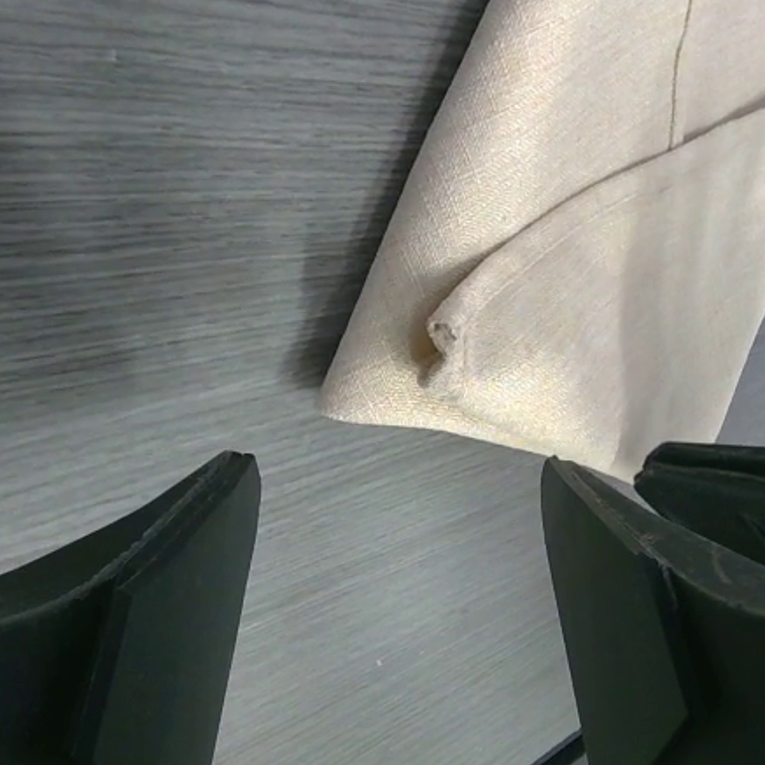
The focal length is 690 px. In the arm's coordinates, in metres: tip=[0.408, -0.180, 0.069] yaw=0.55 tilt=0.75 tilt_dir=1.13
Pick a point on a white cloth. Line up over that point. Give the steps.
White cloth: at (650, 114)
Going straight down, the gripper lands at: (278, 374)
Gap right in the image: about 0.143 m
Gap up in the image: about 0.058 m
Image right, in the arm's axes = (cos(yaw), sin(yaw)) = (cos(0.55), sin(0.55)) = (0.853, 0.523)
Image up, in the arm's axes = (-sin(yaw), cos(yaw)) = (-0.523, 0.853)
Move = gap right * image right + gap up * image up = 0.143 * (0.853, 0.523) + 0.058 * (-0.523, 0.853) = (0.092, 0.124) m
Goal = tip + move = (0.408, -0.180) + (0.092, 0.124) = (0.500, -0.056) m
Distance to move = sqrt(0.092^2 + 0.124^2) = 0.154 m
Lined up before moving (within 0.02 m)? 0.154 >= 0.02, so no
